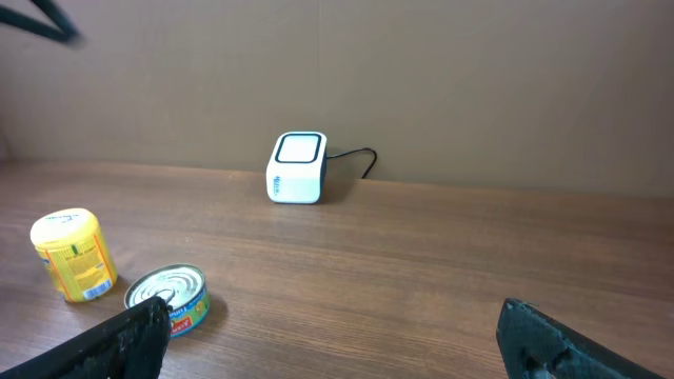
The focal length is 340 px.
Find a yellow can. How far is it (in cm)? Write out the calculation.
Position in the image: (66, 236)
Edge pixels: (57, 212), (90, 300)
Span in the image = √((90 − 57)² + (300 − 212)²) = 94 px
Actual span ≈ 10.0 cm
Depth = focal length × actual span ÷ span in the image = 340 × 10.0 ÷ 94 = 36.2 cm
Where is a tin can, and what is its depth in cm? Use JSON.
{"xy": [174, 283], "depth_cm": 34.0}
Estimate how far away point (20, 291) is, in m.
0.391
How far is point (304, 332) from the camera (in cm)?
31.9
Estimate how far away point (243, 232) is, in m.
0.490
